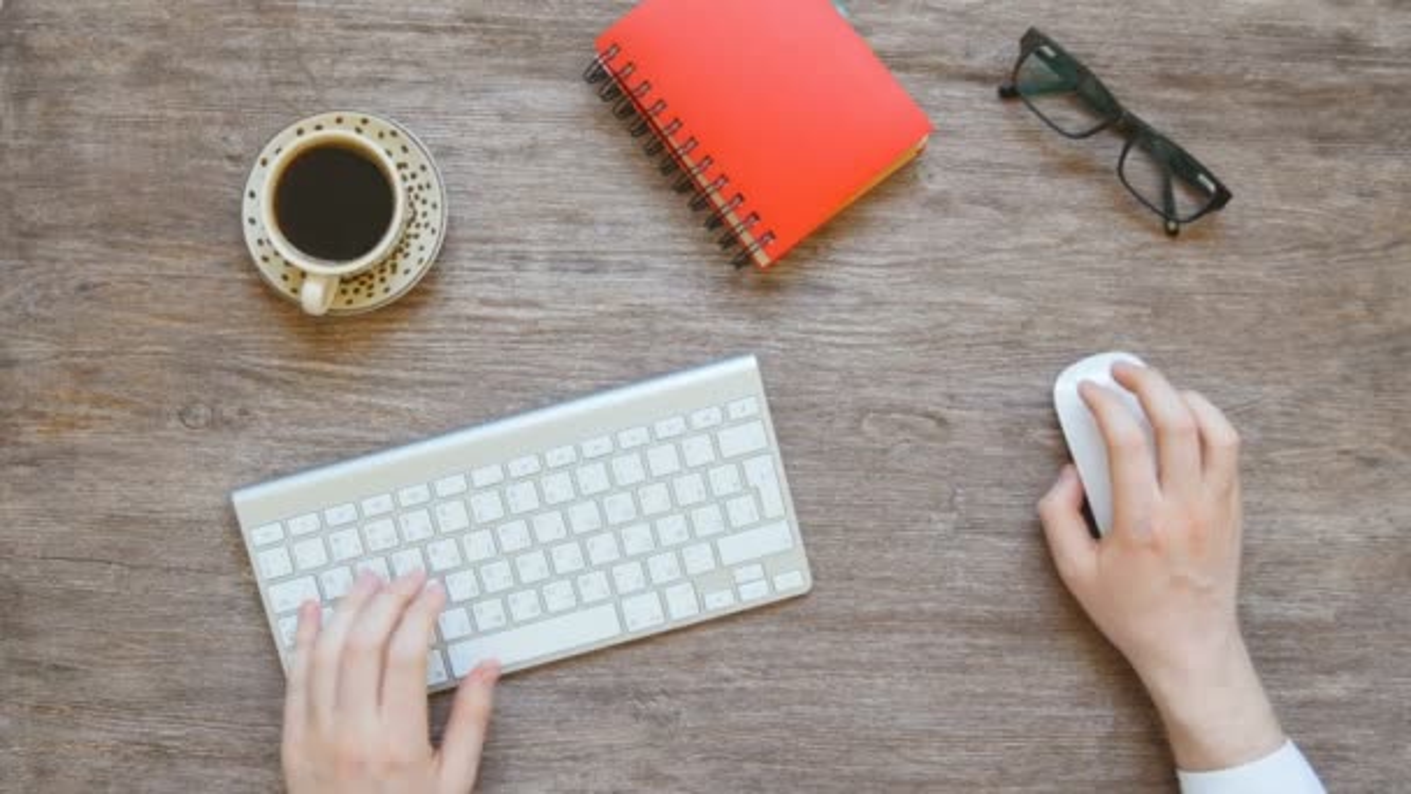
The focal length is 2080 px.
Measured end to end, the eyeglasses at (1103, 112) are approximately 5.2 inches.
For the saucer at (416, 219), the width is 4.2 inches.
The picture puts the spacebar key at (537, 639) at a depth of 42.8 inches.
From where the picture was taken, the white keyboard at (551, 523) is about 42.6 inches away.
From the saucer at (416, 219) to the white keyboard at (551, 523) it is 6.8 inches.
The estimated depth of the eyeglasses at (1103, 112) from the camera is 43.3 inches.
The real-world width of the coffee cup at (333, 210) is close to 2.9 inches.
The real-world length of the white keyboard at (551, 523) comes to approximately 11.0 inches.
